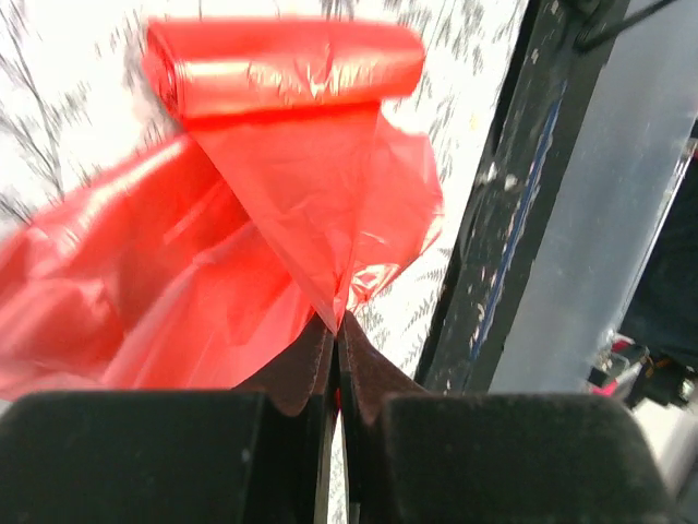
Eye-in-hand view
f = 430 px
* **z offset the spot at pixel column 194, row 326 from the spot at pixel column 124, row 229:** 2.6 cm
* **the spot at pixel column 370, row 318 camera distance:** 27.8 cm
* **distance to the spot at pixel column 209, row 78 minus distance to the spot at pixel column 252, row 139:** -2.2 cm
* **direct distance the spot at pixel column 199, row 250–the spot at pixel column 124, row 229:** 3.1 cm
